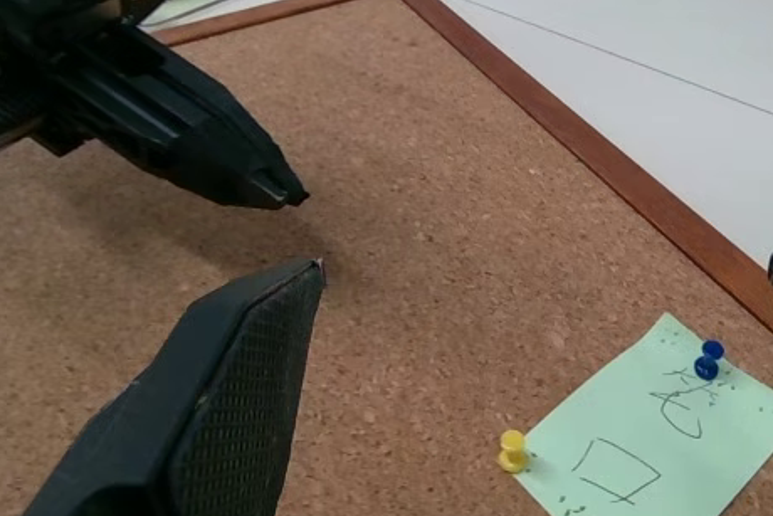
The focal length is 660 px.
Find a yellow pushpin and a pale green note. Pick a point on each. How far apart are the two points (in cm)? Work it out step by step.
Yellow pushpin: at (511, 458), depth ≈ 18.1 cm
Pale green note: at (649, 449), depth ≈ 18.8 cm
Gap in the image plane ≈ 4.0 cm
Depth gap = 18.8 - 18.1 = 0.7 cm
Total distance = √(gap in the image plane² + depth gap²) = √(4.0² + 0.7²) = 4.1 cm
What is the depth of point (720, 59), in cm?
35.9
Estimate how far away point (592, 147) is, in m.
0.289
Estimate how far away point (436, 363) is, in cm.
21.0
